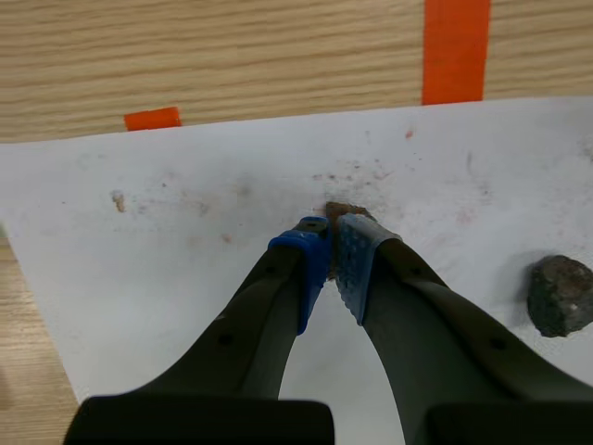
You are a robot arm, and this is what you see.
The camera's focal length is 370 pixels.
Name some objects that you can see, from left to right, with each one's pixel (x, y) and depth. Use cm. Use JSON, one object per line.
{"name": "white paper sheet", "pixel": [127, 247], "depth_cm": 14.7}
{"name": "orange tape strip", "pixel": [169, 117], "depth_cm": 12.7}
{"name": "orange tape strip", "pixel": [456, 31], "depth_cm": 11.4}
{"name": "dark gray rock", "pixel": [560, 299], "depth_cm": 13.2}

